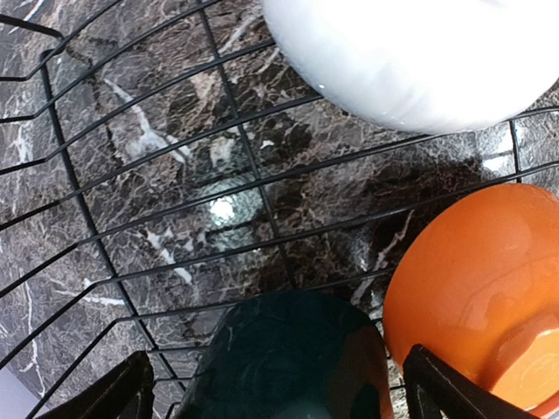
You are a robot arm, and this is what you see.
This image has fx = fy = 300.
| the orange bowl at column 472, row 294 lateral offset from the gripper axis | 2.4 in to the right |
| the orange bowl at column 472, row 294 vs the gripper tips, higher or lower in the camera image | higher |
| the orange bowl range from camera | 3.0 in |
